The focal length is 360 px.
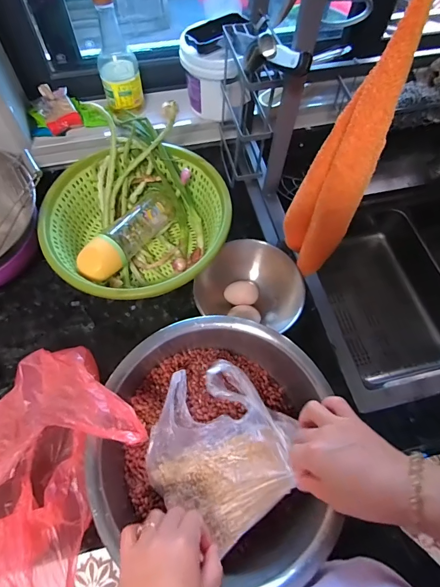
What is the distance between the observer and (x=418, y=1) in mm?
245

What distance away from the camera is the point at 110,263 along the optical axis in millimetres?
536

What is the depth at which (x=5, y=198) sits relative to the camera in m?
0.540

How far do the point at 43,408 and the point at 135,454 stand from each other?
0.140 metres

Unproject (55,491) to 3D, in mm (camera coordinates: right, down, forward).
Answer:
(-193, 228, 436)

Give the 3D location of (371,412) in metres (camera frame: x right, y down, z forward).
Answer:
(0.218, 0.168, 0.542)

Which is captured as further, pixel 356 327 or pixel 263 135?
pixel 356 327

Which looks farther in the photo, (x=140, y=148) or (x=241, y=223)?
(x=241, y=223)

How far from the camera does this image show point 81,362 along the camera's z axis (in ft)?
1.395

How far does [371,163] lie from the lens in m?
0.374

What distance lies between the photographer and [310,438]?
1.221ft

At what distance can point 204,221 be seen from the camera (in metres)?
0.646

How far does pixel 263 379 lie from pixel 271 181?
30.1 centimetres

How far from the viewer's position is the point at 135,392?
1.626ft

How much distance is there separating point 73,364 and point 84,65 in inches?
22.02

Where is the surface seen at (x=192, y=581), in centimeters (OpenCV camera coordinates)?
(-2.4, 23.9, 32.5)

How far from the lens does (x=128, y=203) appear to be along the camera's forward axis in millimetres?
634

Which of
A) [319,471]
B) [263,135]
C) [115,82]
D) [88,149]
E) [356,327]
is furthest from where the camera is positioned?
[356,327]

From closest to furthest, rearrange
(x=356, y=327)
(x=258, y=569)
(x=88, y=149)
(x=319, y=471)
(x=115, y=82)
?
(x=319, y=471), (x=258, y=569), (x=115, y=82), (x=88, y=149), (x=356, y=327)

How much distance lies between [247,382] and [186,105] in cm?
52.6

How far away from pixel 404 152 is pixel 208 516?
2.581 ft

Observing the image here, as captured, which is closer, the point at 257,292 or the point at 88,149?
the point at 257,292

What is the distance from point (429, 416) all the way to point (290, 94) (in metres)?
0.484
